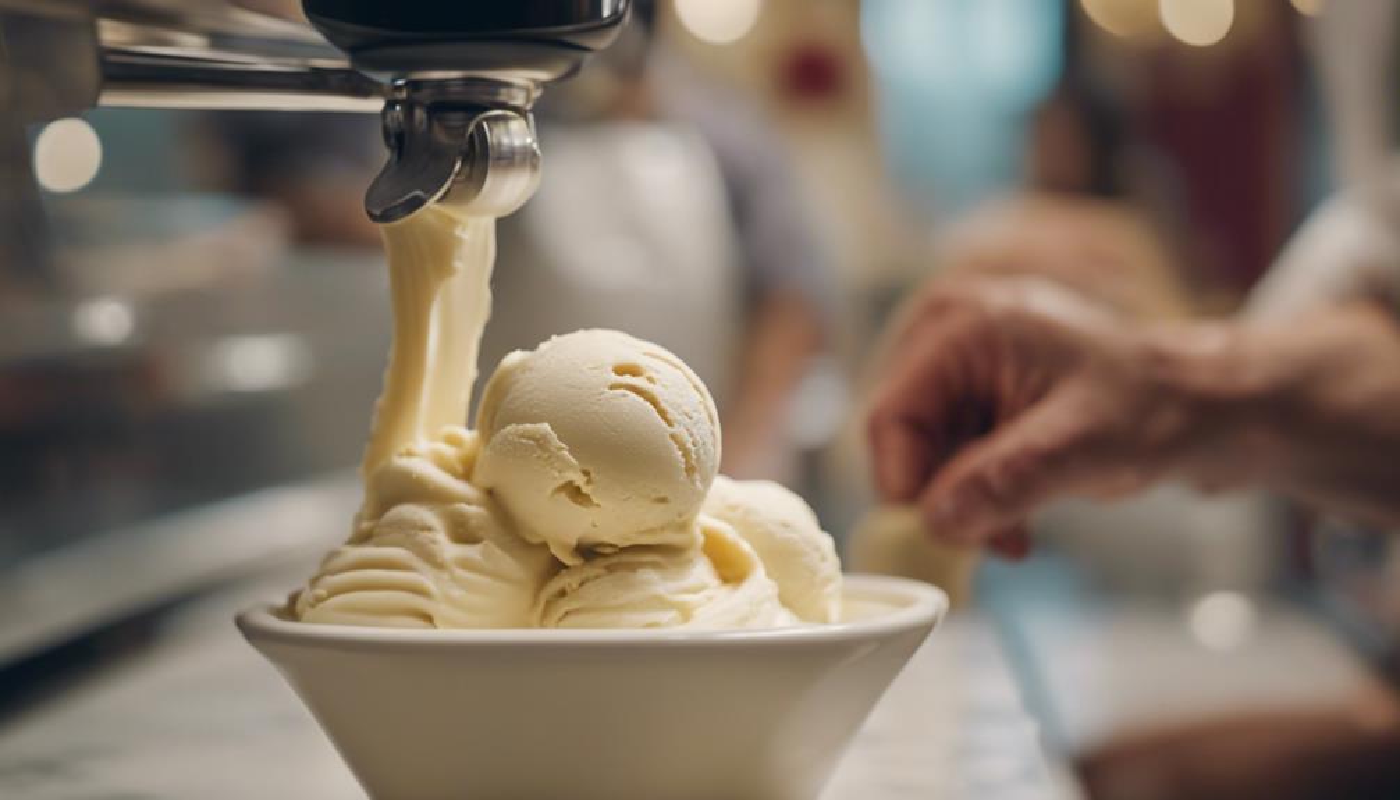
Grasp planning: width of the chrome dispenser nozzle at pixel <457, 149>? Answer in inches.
roughly 1.4 in
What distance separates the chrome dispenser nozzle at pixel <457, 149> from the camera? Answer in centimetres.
roughly 46.4 cm
